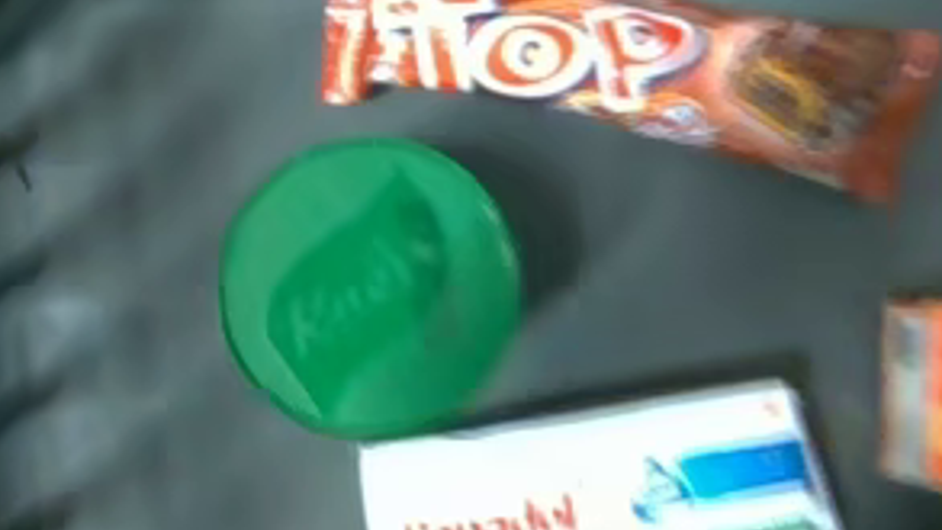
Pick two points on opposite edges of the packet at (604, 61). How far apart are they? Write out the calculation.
True size ≈ 17.9 cm
Opposite edges: (327, 3), (912, 127)
Size in pixels = √((912 − 327)² + (127 − 3)²) = 598 px
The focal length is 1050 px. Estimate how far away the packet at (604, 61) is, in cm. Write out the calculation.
Distance = focal length × true size ÷ size in pixels = 1050 × 17.9 ÷ 598 = 31.4 cm
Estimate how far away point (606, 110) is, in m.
0.292
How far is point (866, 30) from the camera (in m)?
0.308
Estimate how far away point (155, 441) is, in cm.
30.1
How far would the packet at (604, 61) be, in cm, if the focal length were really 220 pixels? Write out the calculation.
Distance = focal length × true size ÷ size in pixels = 220 × 17.9 ÷ 598 = 6.6 cm
